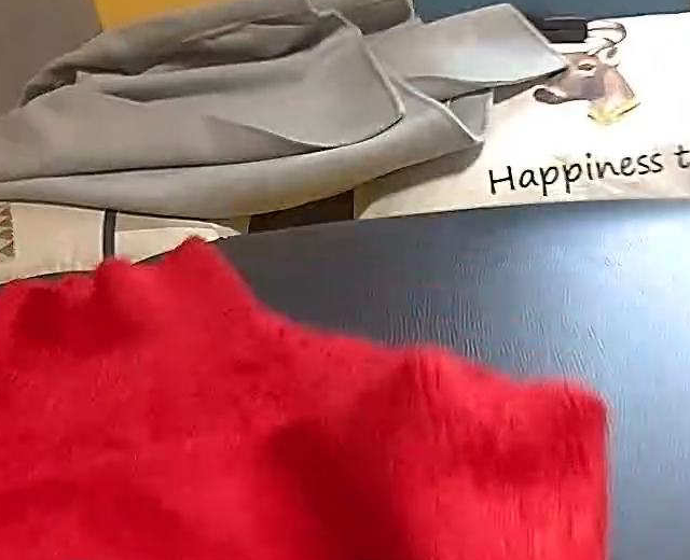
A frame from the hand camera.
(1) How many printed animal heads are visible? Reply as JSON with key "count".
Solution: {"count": 1}
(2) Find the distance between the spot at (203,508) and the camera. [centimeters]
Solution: From the lens, the spot at (203,508) is about 20.0 centimetres away.
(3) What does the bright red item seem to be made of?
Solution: Soft, fuzzy fabric
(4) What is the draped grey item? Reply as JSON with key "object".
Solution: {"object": "piece of cloth"}
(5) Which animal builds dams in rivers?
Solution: The beaver
